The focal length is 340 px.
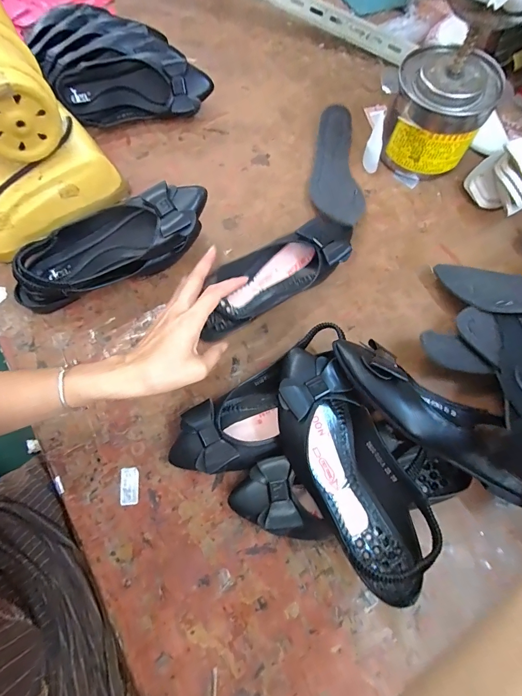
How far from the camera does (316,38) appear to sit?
0.652 meters

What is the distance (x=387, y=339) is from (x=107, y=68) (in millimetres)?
611

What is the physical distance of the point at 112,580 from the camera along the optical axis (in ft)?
1.210

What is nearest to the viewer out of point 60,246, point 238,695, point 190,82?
point 238,695

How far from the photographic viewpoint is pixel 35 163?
1.489 feet

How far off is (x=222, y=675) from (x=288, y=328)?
14.98 inches

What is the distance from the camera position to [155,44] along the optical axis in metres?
0.556

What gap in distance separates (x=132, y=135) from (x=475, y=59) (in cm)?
52.0

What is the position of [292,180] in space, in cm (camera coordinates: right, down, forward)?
(5.0, -26.5, 54.8)

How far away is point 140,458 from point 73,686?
0.225m

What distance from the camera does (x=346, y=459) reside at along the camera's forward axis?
375 mm

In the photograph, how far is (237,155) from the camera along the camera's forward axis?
0.569 meters

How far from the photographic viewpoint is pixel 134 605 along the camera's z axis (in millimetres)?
360

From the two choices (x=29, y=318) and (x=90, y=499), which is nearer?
(x=90, y=499)

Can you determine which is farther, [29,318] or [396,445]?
[29,318]

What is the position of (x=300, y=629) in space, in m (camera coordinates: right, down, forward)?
(0.041, 0.289, 0.354)

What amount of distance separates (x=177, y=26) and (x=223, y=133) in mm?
299

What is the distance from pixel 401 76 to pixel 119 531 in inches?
26.63

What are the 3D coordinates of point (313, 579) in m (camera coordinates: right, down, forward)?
(0.056, 0.247, 0.367)

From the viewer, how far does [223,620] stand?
35.7cm

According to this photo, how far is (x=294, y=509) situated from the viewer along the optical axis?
360 mm

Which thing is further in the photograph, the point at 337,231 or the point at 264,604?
the point at 337,231

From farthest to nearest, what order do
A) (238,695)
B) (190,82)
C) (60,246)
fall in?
(190,82)
(60,246)
(238,695)
